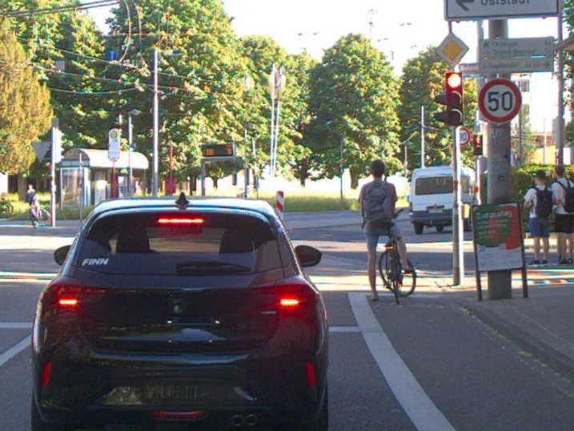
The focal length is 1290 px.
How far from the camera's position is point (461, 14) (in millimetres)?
17642

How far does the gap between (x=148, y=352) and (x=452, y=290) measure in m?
13.3

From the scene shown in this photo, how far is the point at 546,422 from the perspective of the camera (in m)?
8.63

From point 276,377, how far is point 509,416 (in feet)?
8.29

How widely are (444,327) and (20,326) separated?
4.67 m

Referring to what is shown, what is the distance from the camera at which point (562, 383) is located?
1036cm

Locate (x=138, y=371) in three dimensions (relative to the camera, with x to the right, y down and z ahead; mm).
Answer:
(-795, 791, 6888)

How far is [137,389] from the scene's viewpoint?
669 centimetres

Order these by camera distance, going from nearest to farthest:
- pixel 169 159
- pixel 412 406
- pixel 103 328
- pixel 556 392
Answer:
pixel 103 328
pixel 412 406
pixel 556 392
pixel 169 159

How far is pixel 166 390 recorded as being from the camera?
6.86 meters

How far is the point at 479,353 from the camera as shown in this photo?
1217 centimetres

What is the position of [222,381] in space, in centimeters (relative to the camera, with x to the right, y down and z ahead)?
(-35, 85, 691)

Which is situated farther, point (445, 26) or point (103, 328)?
point (445, 26)

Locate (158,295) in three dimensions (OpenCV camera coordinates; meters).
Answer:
(-0.70, 0.42, 7.04)

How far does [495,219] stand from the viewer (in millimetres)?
38765

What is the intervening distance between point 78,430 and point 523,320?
7.59 meters

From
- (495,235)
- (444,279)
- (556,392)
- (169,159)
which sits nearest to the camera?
(556,392)

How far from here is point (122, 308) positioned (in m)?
6.88

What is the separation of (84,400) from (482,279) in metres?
15.7

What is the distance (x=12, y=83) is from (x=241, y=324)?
5695 cm

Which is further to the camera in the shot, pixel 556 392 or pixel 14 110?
pixel 14 110

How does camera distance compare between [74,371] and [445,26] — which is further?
[445,26]

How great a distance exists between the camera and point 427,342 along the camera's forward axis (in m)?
12.9
